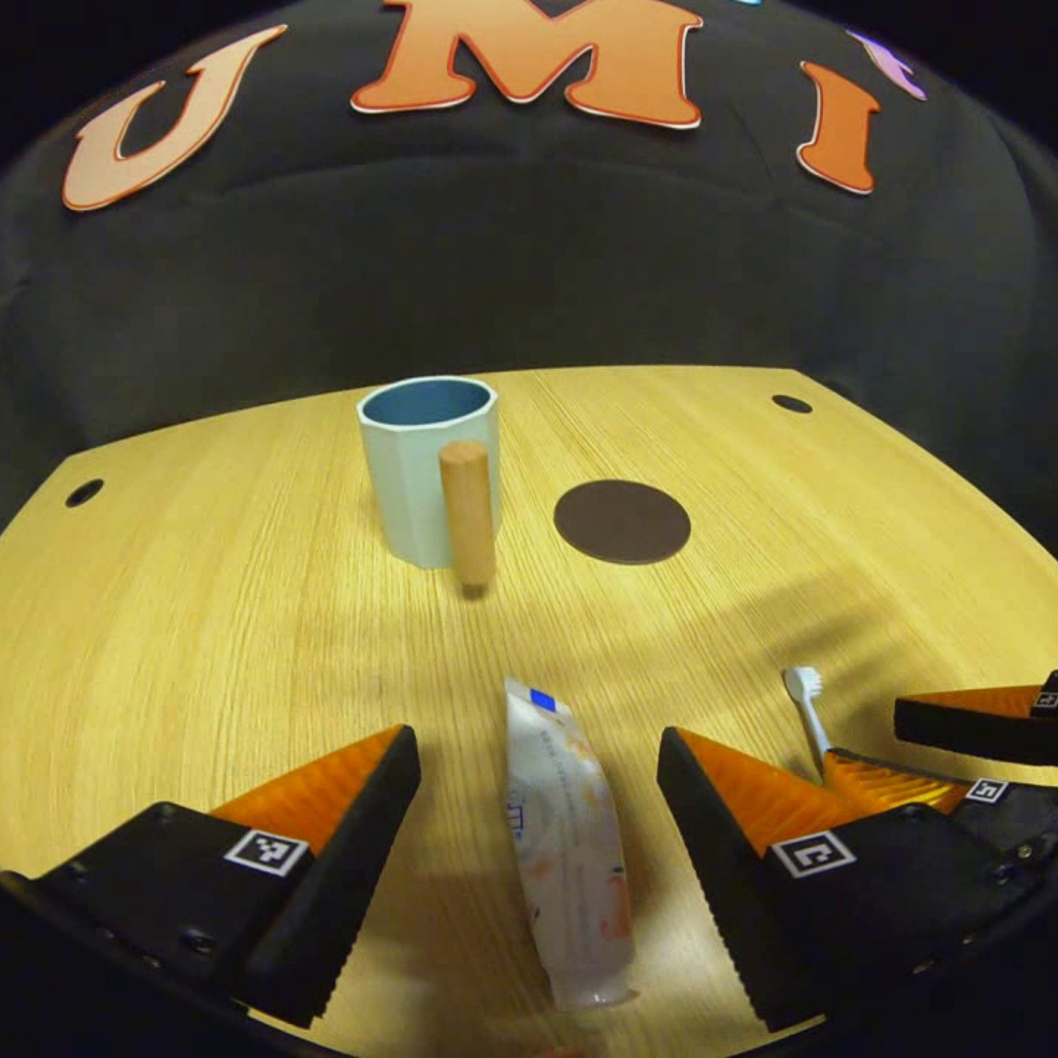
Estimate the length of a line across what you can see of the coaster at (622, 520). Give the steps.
Real size ~ 9.4 cm
Edge pixels: (554, 508), (689, 535)
Size in pixels = sqrt((689 - 554)**2 + (535 - 508)**2) = 138 px
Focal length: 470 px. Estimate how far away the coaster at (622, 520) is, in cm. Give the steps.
Distance from the camera = focal length * real size / size in pixels = 470 * 9.4 / 138 = 32.0 cm
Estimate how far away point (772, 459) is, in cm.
38.7
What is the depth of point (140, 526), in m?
0.318
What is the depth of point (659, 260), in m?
0.450
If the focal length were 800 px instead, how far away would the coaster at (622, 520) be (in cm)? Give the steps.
Distance from the camera = focal length * real size / size in pixels = 800 * 9.4 / 138 = 54.5 cm
